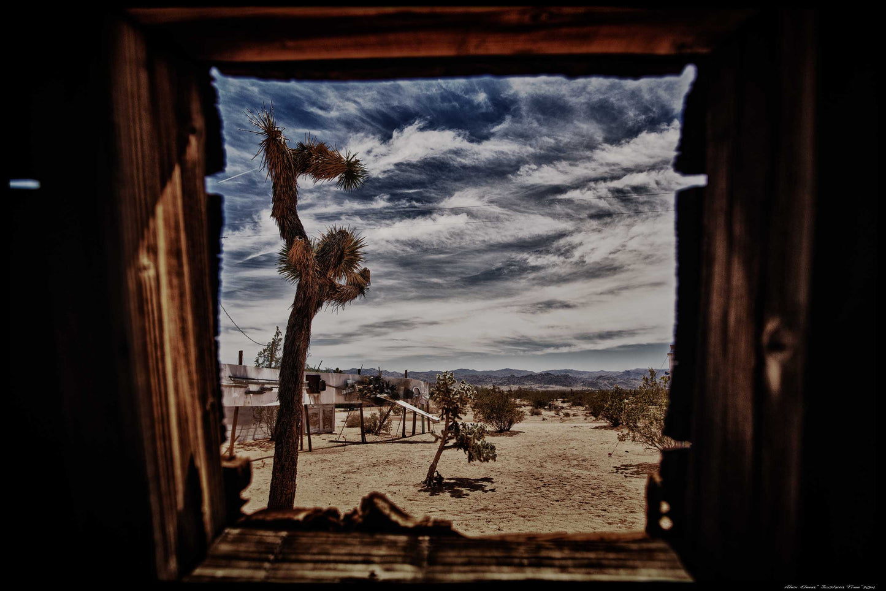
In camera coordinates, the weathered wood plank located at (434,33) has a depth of 56.9 centimeters.
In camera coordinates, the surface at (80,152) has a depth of 56.8 centimeters.
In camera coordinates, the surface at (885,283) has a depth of 54.5 centimeters.
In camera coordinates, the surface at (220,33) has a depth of 57.6 centimeters.
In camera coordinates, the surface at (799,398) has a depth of 53.4 centimeters.
